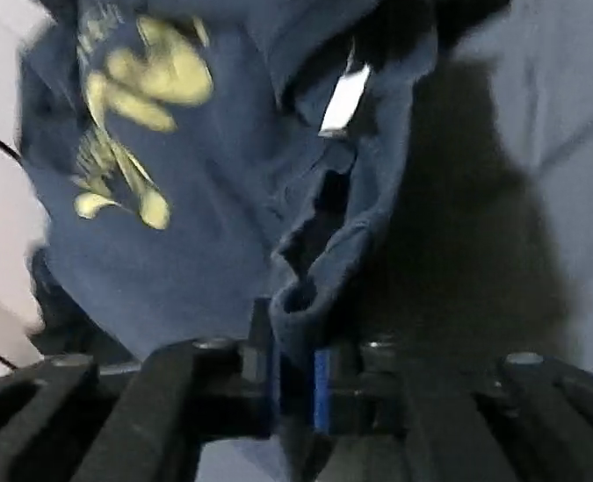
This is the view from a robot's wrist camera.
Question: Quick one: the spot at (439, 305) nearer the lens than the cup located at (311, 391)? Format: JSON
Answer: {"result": null}

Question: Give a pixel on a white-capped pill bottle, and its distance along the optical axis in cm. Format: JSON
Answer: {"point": null, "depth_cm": null}

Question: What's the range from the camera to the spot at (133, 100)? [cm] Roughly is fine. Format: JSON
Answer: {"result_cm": 34}

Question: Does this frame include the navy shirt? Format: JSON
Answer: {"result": true}

